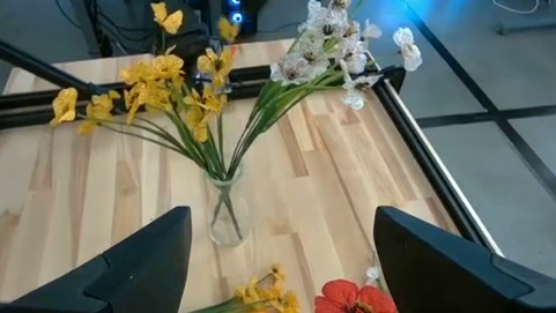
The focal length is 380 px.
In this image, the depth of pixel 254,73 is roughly 76 cm.
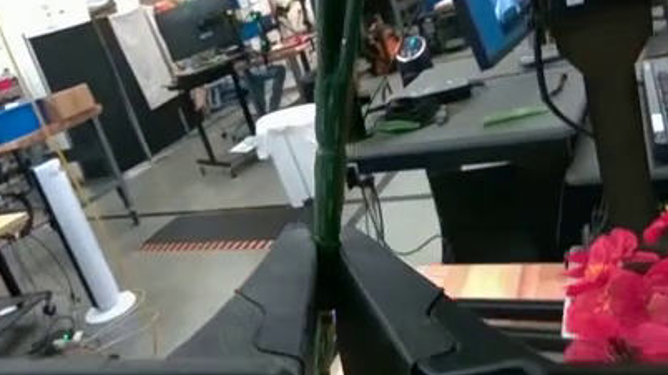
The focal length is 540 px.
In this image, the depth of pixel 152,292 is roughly 303 cm.
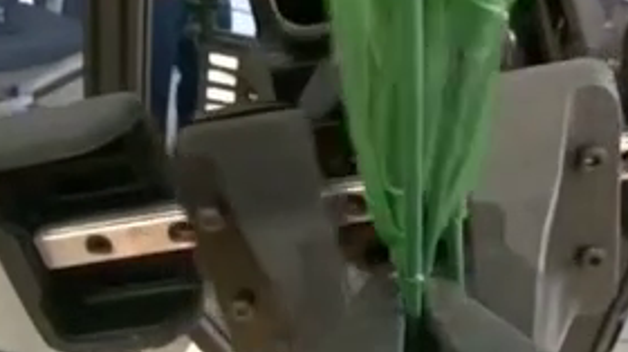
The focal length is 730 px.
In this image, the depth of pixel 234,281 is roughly 15 cm.
